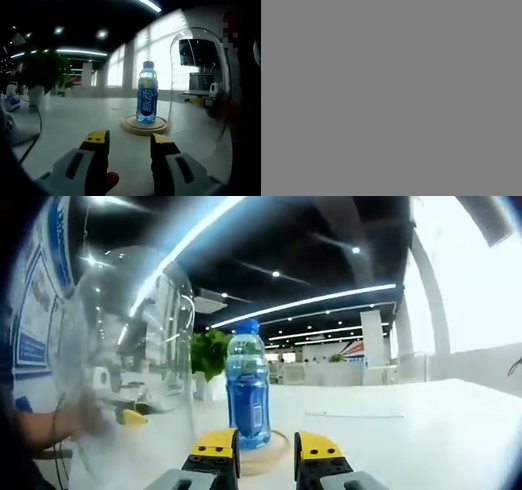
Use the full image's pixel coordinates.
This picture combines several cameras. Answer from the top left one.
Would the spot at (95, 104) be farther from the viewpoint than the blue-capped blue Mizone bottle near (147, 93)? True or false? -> true
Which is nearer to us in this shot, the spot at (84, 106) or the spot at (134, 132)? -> spot at (134, 132)
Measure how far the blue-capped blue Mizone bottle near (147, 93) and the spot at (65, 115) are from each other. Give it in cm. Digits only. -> 36.2
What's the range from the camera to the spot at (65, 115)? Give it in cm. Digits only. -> 29.1
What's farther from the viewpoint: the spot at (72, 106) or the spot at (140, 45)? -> spot at (140, 45)
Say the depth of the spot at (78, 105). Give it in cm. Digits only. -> 55.9
